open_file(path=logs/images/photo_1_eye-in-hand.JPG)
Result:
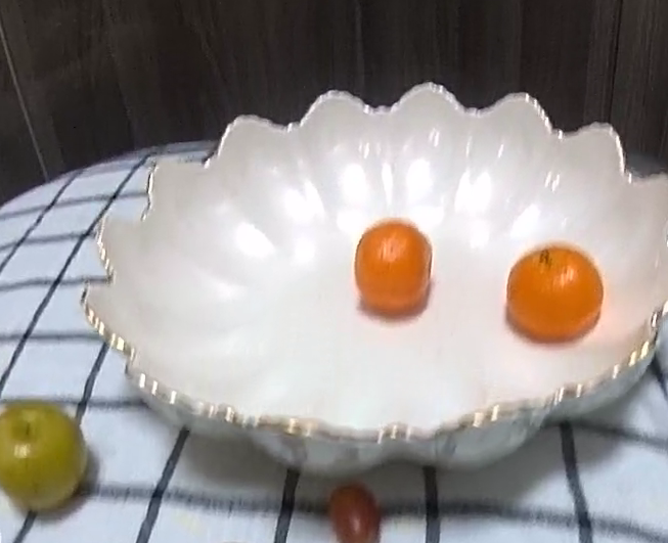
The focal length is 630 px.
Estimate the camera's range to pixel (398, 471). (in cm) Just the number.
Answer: 24.9
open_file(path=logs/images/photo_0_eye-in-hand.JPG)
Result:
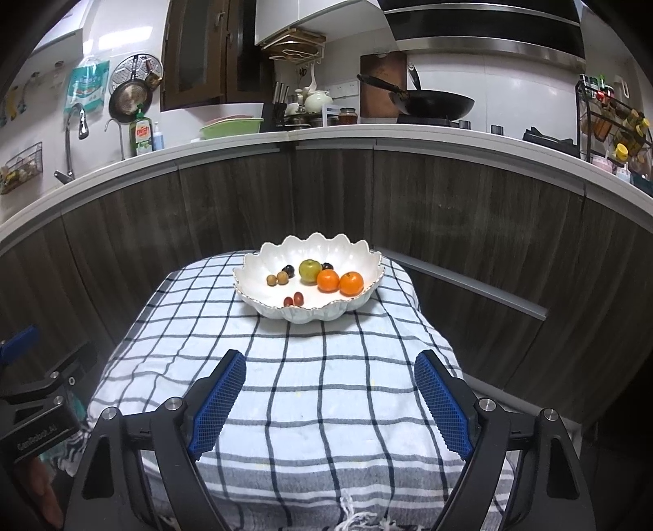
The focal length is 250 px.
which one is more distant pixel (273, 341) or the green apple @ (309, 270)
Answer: green apple @ (309, 270)
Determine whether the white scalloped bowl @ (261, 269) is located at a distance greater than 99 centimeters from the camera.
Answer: no
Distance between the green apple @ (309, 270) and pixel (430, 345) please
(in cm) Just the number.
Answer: 26.9
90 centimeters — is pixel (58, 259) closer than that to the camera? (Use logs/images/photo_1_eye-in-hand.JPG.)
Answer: yes
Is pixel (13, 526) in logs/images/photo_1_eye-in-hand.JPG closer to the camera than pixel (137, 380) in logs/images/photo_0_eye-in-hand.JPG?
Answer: yes
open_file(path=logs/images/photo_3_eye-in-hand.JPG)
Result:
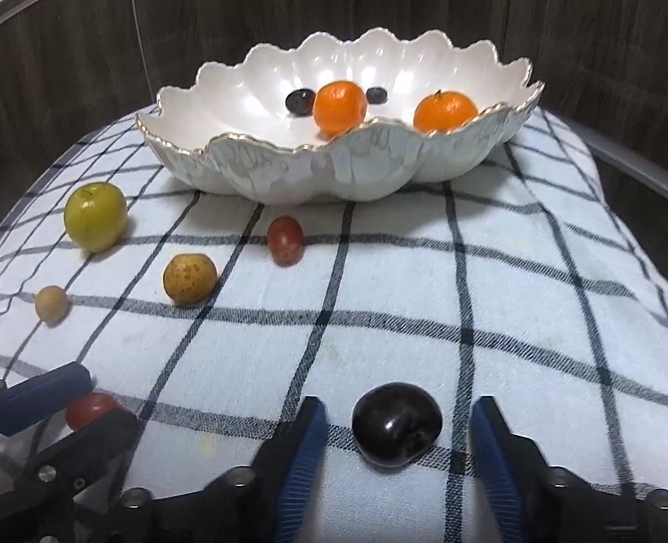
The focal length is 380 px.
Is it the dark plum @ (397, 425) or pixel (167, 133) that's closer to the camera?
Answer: dark plum @ (397, 425)
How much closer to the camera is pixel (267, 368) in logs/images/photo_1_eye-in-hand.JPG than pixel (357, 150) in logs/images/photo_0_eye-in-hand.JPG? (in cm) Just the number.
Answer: 39.0
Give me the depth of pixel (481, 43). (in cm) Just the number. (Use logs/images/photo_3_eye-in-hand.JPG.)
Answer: 26.7
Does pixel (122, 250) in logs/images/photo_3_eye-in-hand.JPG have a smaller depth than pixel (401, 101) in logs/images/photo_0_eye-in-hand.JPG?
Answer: yes
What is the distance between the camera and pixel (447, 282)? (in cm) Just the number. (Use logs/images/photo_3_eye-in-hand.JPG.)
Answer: 16.5
